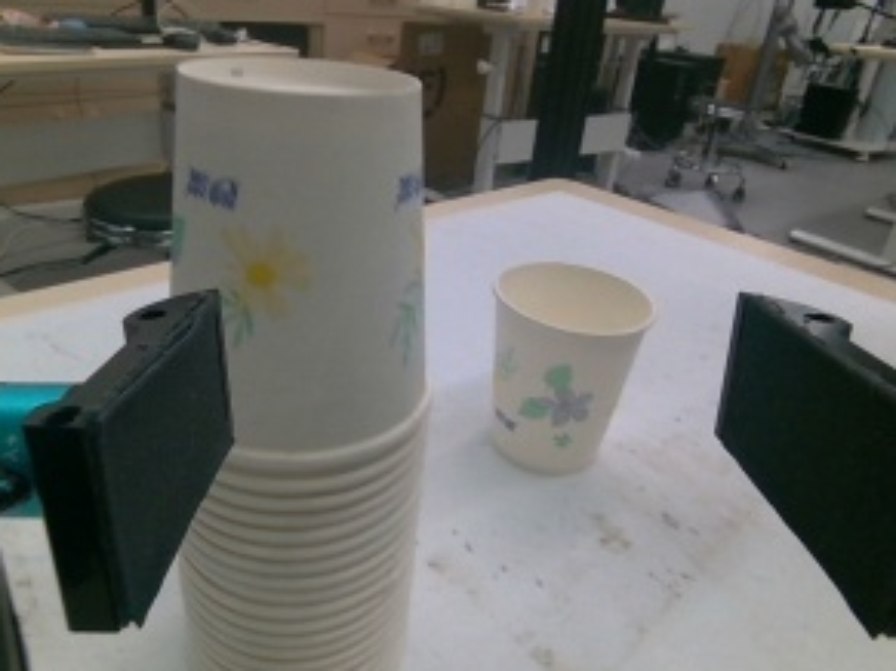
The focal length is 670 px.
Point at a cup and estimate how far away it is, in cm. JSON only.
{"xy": [549, 383], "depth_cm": 28.1}
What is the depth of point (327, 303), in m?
0.141
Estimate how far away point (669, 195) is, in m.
2.147
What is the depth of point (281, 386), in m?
0.146
